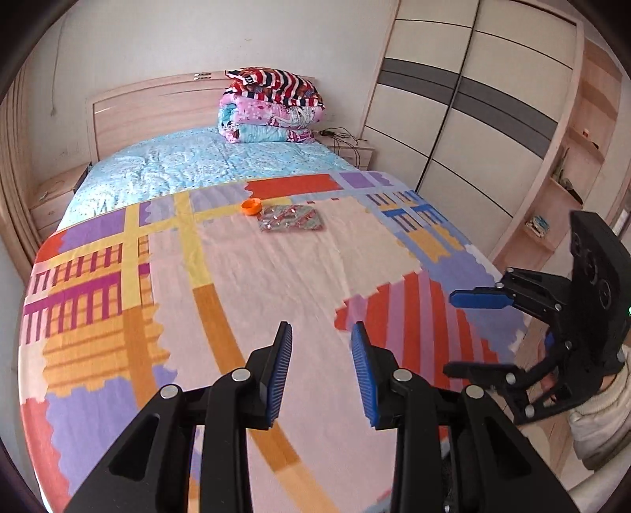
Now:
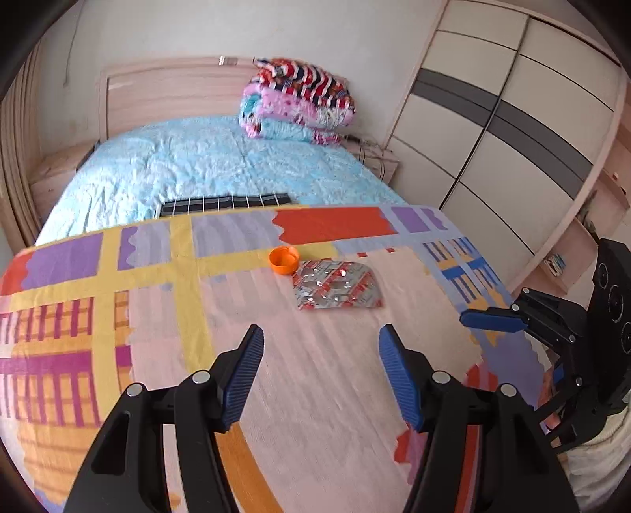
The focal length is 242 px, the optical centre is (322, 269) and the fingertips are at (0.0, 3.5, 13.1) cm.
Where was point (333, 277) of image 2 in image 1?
[285, 213]
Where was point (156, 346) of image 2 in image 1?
[167, 260]
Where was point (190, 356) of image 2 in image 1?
[189, 262]
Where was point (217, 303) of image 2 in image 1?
[207, 234]
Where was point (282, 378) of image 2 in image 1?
[249, 269]
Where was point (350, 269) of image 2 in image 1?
[298, 209]
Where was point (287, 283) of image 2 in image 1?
[253, 220]
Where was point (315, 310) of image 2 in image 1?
[271, 231]
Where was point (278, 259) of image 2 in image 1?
[248, 207]
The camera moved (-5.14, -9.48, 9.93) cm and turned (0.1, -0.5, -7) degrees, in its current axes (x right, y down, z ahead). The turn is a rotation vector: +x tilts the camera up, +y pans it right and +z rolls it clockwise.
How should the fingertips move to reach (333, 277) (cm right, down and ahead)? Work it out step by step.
Match in image 1: (285, 213)
Lens distortion: small
With the camera's turn undone = (285, 213) rotated by (-0.1, 0.5, 7) degrees = (294, 210)
Parallax in y = 210 - 277 = -67 px
Pixels from centre = 210 - 269 = -59 px
Depth = (focal length × move down - pixels from centre × move ahead) / parallax = (242 × (-9.48) - (-59) × 9.93) / (-67) = (-2294.16 - (-585.87)) / (-67) = -1708.29 / (-67) = 25.5 cm
Right of the camera = (x - centre x) × depth / focal length = (333 - 322) × 25.5 / 242 = 1.2 cm
Down from the camera = (y - centre y) × depth / focal length = (277 - 269) × 25.5 / 242 = 0.8 cm
From the fingertips = (right, down, depth) - fingertips = (1.2, 0.8, 25.5) - (0.0, 3.5, 13.1) = (1.2, -2.7, 12.4) cm
Between the fingers? no
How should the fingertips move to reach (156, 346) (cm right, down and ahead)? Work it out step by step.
Match in image 1: (167, 260)
Lens distortion: too large to triangulate
Depth by eye ≈ 15.2 cm
Right of the camera ≈ -13.1 cm
Down from the camera ≈ 6.1 cm
From the fingertips = (right, down, depth) - fingertips = (-13.1, 6.1, 15.2) - (0.0, 3.5, 13.1) = (-13.1, 2.6, 2.1) cm
Between the fingers? no
